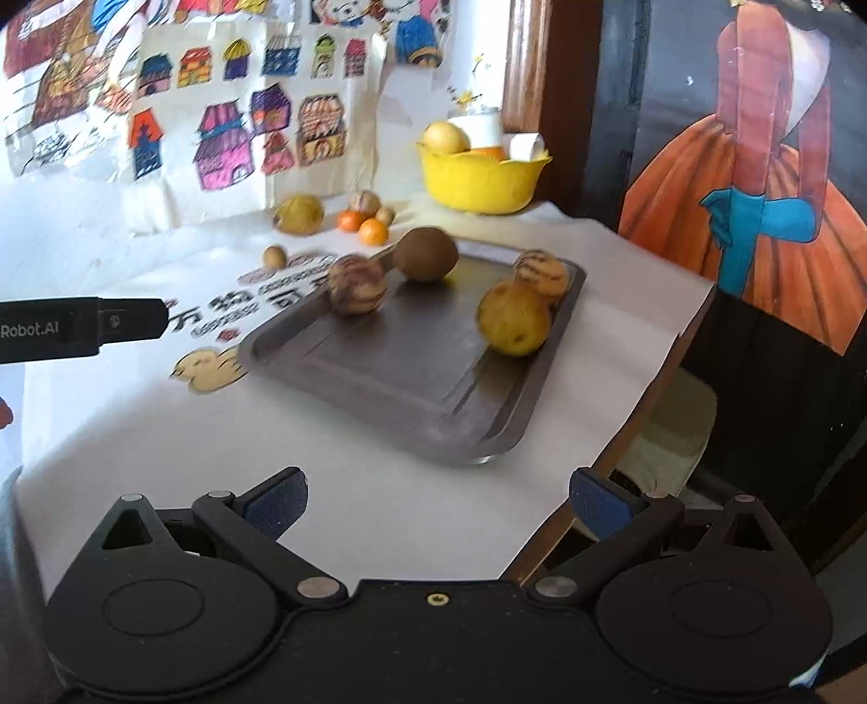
[request] Between the yellow-green fruit at pixel (513, 316) and the brown round fruit at pixel (426, 255), what's closest to the camera? Answer in JSON.
[reply] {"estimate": "yellow-green fruit"}
[request] For my lab report, what is the width of the yellow-green fruit at pixel (513, 316) in centimeters? Answer in JSON.
[reply] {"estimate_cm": 5.2}
[request] From this vantage point, how far off is the metal tray in centimeters? Answer in JSON.
[reply] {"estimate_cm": 28.4}
[request] Distance of the yellow bowl from the lens in centimeters? Answer in JSON.
[reply] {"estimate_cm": 52.3}
